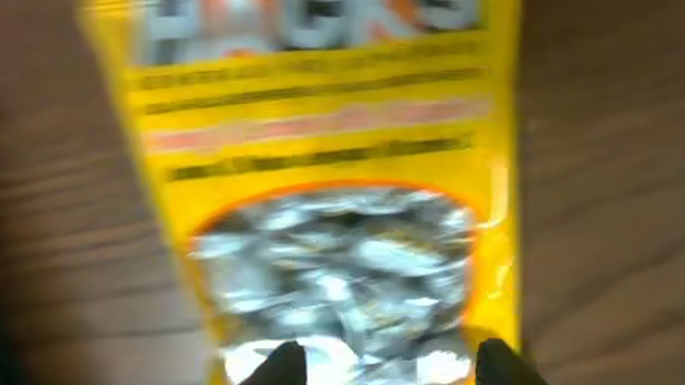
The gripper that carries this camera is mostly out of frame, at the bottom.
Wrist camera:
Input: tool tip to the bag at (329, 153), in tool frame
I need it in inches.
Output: left: 0.6 inches, up: 1.1 inches, forward: 1.9 inches
